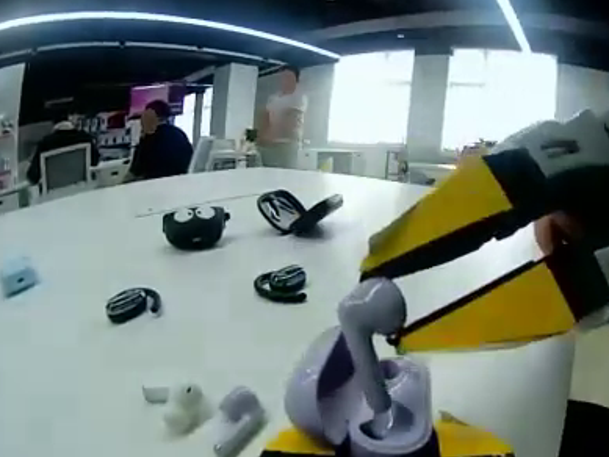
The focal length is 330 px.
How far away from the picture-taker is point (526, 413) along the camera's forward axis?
0.346 ft

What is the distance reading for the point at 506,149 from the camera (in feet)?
0.303

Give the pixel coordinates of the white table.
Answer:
(66,354)

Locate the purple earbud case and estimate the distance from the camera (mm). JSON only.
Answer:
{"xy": [359, 410], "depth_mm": 81}

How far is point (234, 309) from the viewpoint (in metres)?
0.215

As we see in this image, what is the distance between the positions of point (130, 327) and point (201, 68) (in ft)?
22.809

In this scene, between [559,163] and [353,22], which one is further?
[353,22]

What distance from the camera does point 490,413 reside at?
0.111 meters

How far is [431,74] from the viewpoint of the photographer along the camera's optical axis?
4283mm

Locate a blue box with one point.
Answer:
(18, 276)

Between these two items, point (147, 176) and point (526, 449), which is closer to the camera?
point (526, 449)

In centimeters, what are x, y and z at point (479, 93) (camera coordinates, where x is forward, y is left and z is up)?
(388.5, -231.4, 198.3)

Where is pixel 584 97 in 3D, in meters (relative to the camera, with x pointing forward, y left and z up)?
(2.995, -3.560, 1.945)

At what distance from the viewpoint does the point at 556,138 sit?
0.094 meters

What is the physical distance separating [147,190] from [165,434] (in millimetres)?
779

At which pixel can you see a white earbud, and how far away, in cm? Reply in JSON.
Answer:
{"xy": [182, 406], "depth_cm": 11.5}

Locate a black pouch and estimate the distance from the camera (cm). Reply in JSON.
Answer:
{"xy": [194, 227], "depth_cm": 33.0}

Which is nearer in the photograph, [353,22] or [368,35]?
[353,22]

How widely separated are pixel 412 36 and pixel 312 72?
7.088ft

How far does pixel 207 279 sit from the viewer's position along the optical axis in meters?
0.264

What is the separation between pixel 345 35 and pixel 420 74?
1304mm

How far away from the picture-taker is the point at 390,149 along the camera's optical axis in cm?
474.4
